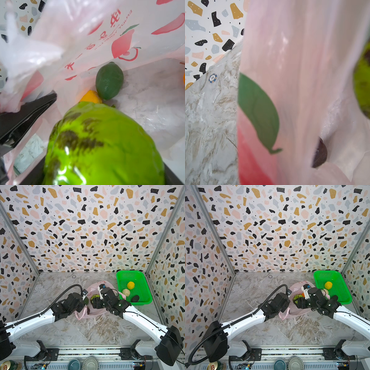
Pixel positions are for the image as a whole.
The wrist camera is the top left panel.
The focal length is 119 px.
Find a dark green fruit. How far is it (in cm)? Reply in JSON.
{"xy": [109, 80], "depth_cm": 27.0}
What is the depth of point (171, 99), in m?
0.255
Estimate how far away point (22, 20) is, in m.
0.595
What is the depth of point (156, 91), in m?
0.270
